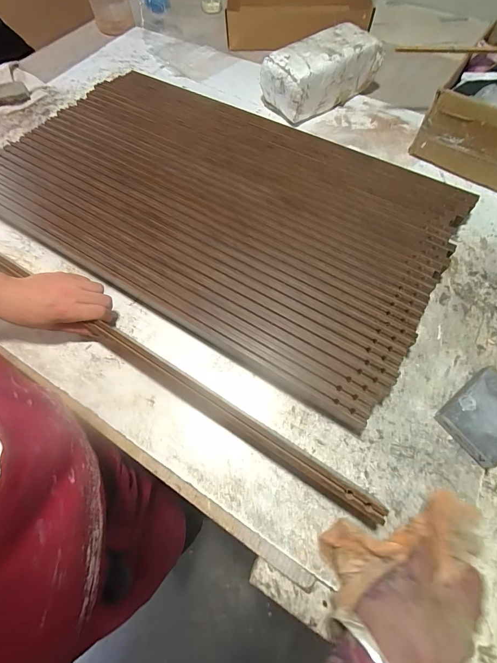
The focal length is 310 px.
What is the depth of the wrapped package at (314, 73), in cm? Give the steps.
Endpoints: (261, 99), (381, 44)
Real size ≈ 27.7 cm
Apparent size = √((381 − 261)² + (99 − 44)²) = 132 px
Depth = focal length × real size ÷ apparent size = 310 × 27.7 ÷ 132 = 65.1 cm
